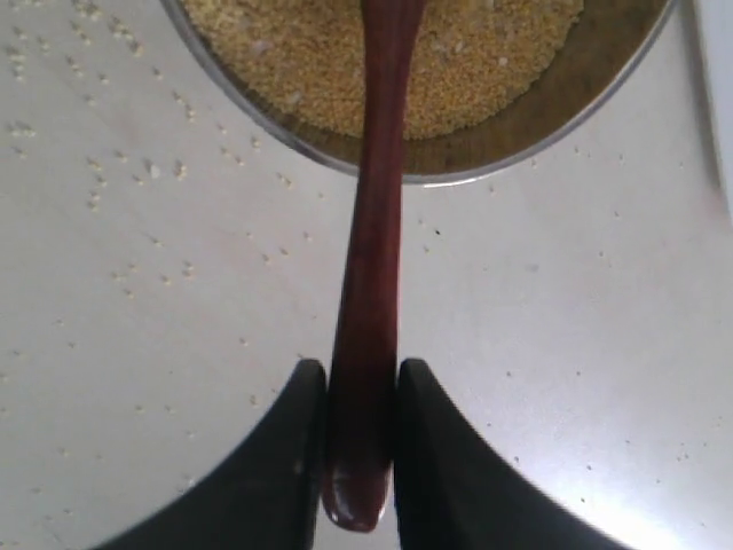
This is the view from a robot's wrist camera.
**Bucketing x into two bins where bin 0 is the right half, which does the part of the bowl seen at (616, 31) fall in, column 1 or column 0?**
column 0

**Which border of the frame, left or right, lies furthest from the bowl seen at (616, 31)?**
left

